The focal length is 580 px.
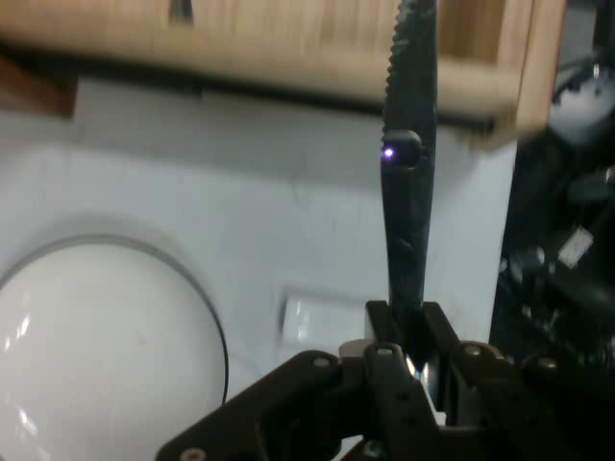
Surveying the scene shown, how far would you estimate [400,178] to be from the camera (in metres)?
0.157

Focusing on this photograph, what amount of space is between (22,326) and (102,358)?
6.0 cm

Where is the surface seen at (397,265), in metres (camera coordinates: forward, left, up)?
(0.168, -0.026, -0.010)

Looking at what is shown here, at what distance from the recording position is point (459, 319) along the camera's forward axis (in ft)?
1.340

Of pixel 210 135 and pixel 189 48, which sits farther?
pixel 210 135

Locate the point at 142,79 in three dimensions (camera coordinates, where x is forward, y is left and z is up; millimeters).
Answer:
(367, 104, 95)

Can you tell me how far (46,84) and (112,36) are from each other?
0.302ft

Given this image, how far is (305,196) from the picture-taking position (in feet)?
1.363

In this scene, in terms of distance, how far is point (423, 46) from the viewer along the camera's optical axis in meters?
0.150

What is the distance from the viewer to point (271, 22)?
0.412m

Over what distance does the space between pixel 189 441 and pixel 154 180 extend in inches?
13.30

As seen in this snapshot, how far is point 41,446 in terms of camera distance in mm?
413

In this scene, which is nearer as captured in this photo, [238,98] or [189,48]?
[189,48]

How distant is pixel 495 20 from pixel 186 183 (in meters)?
0.228

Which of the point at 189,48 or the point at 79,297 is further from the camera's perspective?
the point at 79,297

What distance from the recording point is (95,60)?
35.0 cm

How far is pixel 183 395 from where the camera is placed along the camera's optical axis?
41.2 cm

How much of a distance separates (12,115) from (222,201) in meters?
0.164

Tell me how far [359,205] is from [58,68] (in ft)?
0.705

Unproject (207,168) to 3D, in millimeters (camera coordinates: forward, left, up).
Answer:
(419, 73, 44)

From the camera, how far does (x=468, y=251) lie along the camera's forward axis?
0.410m
